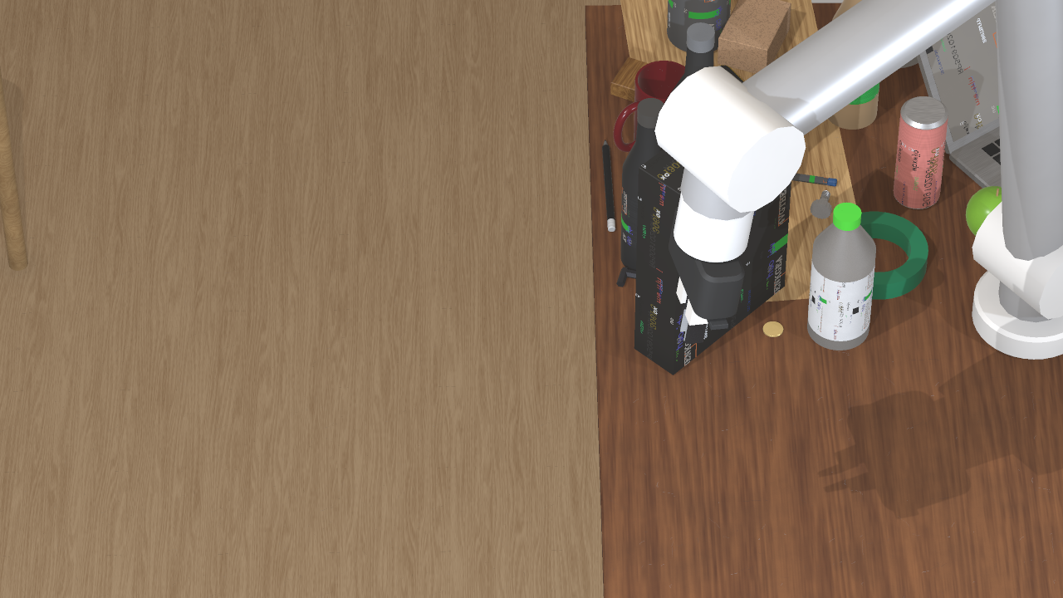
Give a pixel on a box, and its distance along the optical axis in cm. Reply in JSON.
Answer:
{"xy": [754, 34], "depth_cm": 449.0}

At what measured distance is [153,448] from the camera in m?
5.306

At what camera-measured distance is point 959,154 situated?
4.394 meters

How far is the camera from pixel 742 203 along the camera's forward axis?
141.56 inches

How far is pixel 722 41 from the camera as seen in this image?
14.722ft

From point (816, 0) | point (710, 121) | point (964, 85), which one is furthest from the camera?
point (816, 0)

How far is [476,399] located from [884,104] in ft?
3.564

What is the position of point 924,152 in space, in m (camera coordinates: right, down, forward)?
(0.440, -0.164, 4.279)

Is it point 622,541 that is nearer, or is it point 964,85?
point 622,541

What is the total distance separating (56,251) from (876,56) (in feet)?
7.165

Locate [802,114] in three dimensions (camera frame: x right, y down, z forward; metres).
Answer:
(0.256, -0.174, 3.610)

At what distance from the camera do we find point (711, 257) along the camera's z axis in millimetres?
3672

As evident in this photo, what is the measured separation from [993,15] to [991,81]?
0.251 ft

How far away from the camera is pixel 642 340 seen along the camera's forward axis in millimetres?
4181

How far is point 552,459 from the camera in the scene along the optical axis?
17.351 feet

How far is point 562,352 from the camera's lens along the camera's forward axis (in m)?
5.427

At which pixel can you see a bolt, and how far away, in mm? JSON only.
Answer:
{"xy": [821, 206], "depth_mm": 4325}

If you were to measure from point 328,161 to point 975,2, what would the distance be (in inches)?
83.83

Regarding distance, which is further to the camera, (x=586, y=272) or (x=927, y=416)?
(x=586, y=272)
